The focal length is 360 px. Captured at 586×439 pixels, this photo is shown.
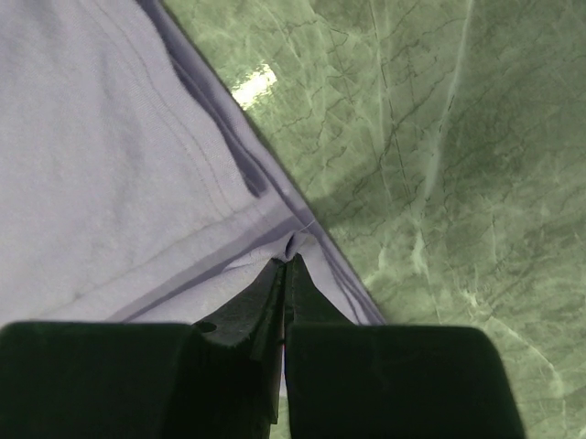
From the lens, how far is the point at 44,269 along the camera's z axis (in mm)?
209

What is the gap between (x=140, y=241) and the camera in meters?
0.183

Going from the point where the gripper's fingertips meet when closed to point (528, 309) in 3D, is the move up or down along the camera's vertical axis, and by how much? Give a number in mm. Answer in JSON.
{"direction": "down", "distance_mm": 23}

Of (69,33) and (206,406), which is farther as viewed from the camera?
(69,33)

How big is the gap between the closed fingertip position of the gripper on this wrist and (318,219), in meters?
0.024

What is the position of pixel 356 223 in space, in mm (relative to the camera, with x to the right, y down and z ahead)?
(24, 3, 156)

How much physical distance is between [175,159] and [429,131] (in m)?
0.105

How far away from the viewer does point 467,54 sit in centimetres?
11.7

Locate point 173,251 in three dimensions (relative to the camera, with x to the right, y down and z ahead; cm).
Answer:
(-6.4, 1.7, 18.2)

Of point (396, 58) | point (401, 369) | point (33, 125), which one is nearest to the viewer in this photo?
point (401, 369)

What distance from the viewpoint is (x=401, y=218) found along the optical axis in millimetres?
150

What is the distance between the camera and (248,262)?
175 mm

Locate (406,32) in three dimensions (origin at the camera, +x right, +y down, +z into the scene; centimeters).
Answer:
(3.5, -6.1, 11.7)

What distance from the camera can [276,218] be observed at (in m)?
0.160

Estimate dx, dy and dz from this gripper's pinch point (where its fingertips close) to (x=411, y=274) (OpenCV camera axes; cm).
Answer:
(5.6, 0.7, 1.4)

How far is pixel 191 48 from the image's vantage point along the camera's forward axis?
13.2cm

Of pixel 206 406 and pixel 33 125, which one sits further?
pixel 33 125

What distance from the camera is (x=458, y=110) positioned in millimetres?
126

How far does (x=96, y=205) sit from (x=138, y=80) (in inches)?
2.79

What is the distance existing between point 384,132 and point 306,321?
0.083m

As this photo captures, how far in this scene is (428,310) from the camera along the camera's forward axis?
0.562 ft

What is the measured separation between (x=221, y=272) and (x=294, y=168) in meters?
0.071

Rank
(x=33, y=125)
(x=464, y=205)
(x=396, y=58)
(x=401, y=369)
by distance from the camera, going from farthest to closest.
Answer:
1. (x=33, y=125)
2. (x=464, y=205)
3. (x=396, y=58)
4. (x=401, y=369)

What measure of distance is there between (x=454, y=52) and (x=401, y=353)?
11.6cm

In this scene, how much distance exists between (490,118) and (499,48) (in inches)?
0.89

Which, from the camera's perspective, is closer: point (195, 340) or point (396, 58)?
point (195, 340)

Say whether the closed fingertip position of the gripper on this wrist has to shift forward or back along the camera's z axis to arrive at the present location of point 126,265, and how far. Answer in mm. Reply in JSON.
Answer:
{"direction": "forward", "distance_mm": 44}
